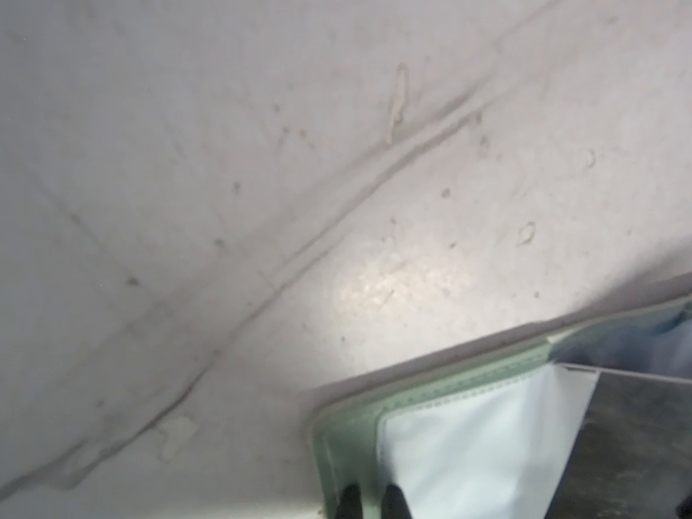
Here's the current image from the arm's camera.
Query: How far away does the black credit card located at <674, 454> sit from the point where this was shot? Give it in meters. Digits only.
Result: 0.093
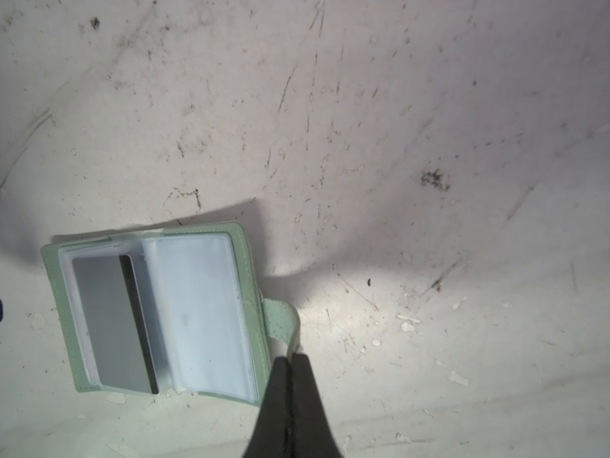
Query: How far away does point <458, 358> sit from the point where this was shot? Give it in meters. Digits only.
Result: 0.139
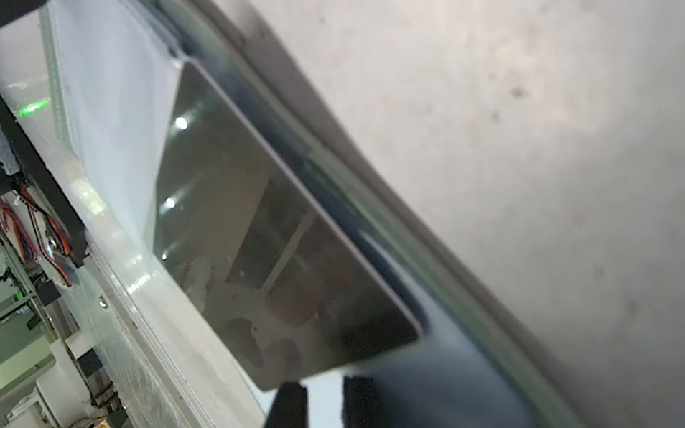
Query: How far away does the tilted black card located at <274, 235> sit from the point where this was shot? Give it in meters. Digits only.
Result: 0.096
